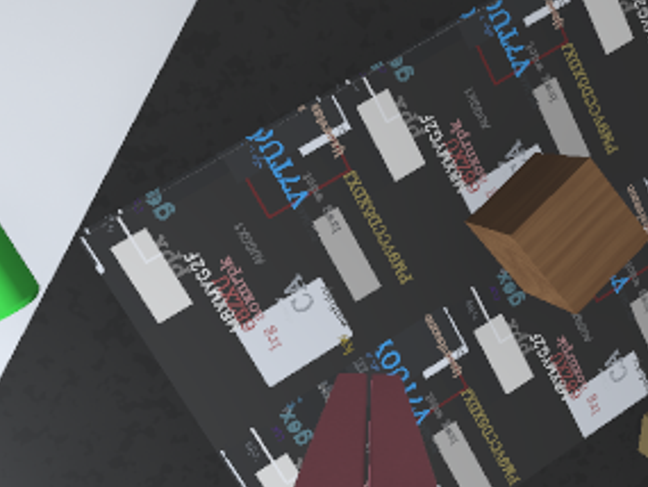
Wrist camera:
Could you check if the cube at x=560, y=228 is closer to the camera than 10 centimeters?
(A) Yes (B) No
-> B
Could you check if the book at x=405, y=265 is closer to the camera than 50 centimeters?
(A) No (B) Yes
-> B
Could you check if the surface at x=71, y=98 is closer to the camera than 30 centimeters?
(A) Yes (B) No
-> A
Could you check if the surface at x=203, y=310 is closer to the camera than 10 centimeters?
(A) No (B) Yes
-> A
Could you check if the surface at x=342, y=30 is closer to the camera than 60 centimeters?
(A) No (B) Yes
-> B
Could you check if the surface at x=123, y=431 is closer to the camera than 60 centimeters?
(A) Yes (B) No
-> A
